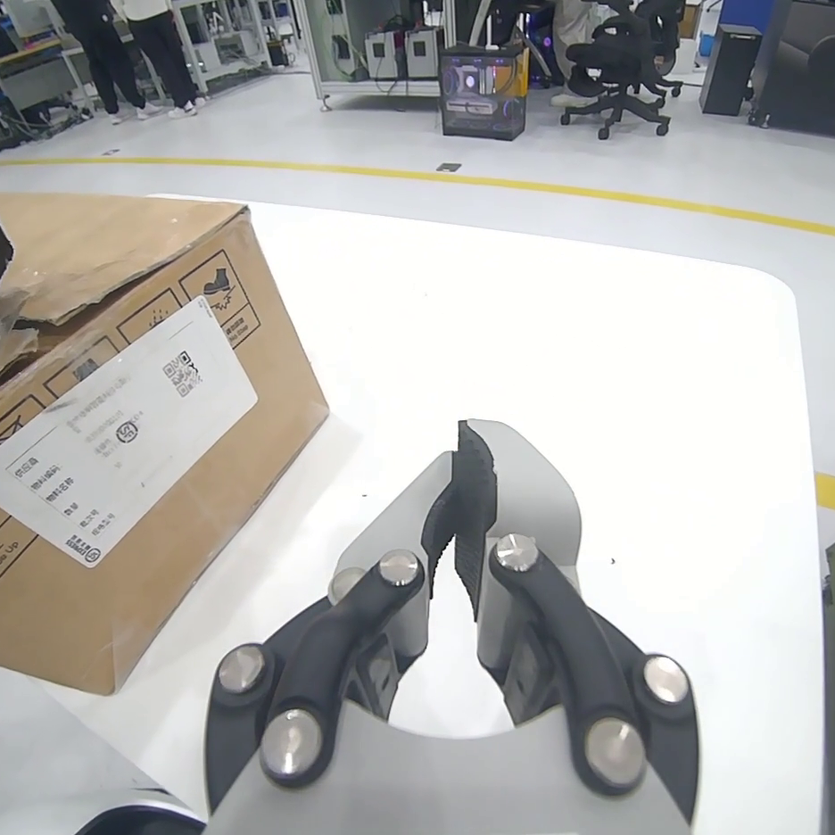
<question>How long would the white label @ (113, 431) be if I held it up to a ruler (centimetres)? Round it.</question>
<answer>12 centimetres.</answer>
